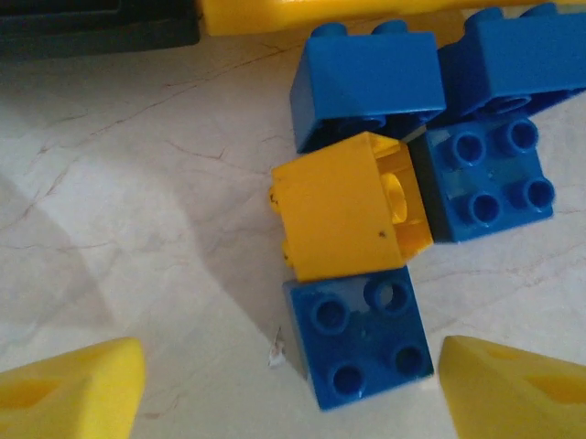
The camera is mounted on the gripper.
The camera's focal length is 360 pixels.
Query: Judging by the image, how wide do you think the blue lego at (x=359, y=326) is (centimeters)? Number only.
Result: 3.1
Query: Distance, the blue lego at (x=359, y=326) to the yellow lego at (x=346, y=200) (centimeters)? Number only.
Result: 3.2
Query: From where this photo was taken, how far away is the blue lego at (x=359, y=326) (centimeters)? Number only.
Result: 8.9
